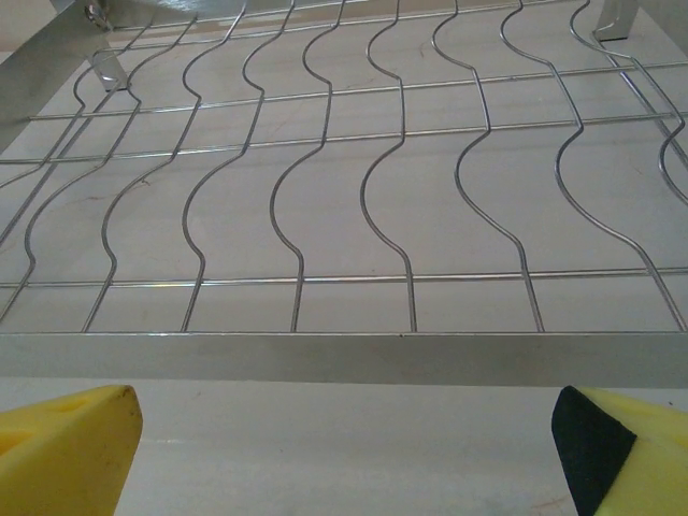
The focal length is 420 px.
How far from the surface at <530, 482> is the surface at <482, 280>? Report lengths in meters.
0.079 meters
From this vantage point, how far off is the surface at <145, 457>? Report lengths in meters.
0.157 meters
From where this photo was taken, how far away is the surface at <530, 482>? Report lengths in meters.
0.136 meters
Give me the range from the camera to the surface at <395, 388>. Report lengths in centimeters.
16.1 centimeters
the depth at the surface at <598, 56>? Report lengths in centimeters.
27.7 centimeters
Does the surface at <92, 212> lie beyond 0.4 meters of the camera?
no
